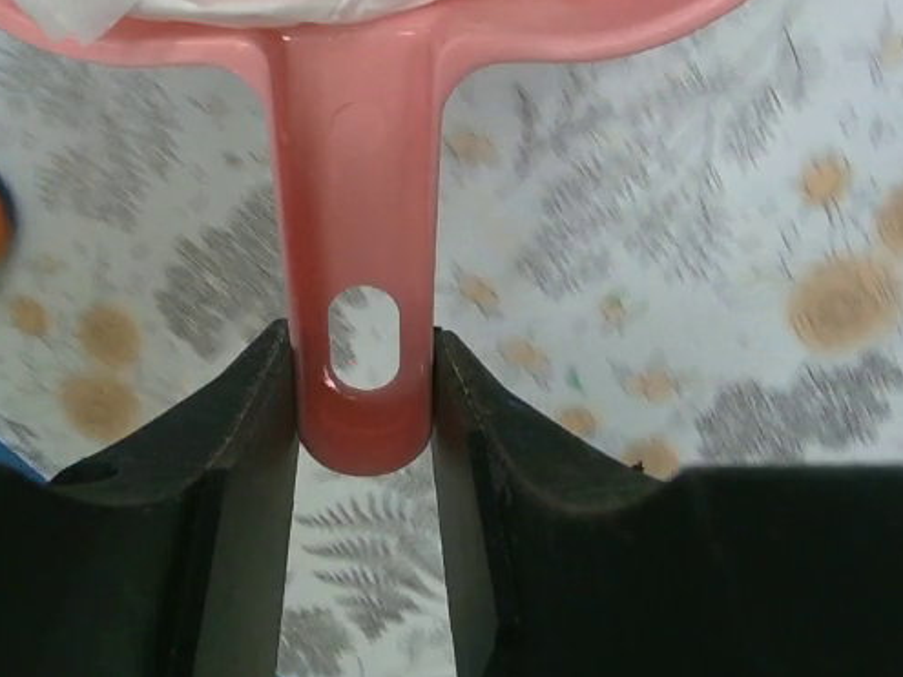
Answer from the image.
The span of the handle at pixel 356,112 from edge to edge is 2.5 centimetres.
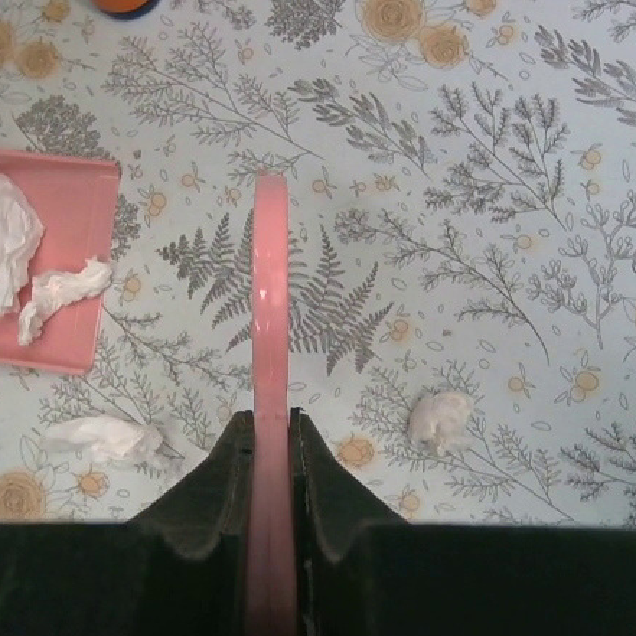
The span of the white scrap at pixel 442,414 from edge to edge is 3.3 centimetres.
